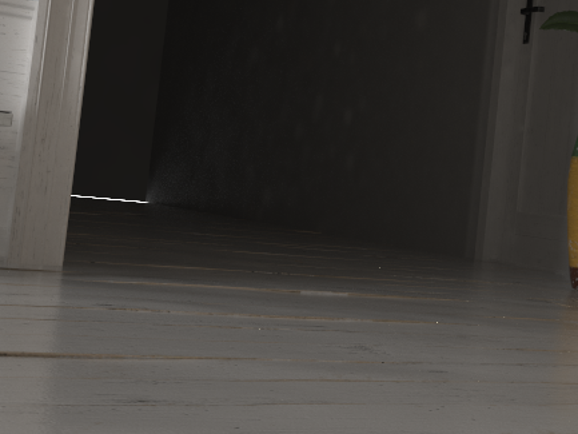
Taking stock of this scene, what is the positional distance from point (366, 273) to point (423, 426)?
7.53 ft

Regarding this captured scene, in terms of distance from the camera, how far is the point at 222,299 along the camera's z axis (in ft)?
7.77

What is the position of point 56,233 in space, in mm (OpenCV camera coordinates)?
(-528, 34, 2774)

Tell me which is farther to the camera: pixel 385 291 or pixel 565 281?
pixel 565 281

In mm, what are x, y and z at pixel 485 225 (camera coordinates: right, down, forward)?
(858, 36, 5132)

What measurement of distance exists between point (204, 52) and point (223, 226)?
2.61m

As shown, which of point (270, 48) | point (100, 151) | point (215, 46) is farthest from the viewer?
point (100, 151)

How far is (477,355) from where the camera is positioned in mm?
1878

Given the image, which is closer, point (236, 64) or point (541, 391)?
point (541, 391)

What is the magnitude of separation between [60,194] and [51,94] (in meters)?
0.23

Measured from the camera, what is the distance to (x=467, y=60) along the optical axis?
5.28 meters

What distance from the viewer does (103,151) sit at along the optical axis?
29.6 ft

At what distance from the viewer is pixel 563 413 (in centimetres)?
140

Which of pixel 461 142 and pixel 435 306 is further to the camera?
pixel 461 142

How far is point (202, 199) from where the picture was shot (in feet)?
26.5

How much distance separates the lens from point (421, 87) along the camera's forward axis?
563 centimetres

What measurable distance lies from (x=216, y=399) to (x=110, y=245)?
2431 mm

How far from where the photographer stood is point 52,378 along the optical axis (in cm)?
135

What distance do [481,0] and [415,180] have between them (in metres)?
0.93

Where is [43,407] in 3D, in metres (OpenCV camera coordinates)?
(-0.23, 0.18, 1.18)

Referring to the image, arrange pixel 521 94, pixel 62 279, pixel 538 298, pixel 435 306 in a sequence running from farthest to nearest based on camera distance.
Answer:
pixel 521 94, pixel 538 298, pixel 435 306, pixel 62 279

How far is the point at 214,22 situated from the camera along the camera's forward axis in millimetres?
8193

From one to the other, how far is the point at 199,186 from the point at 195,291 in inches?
224
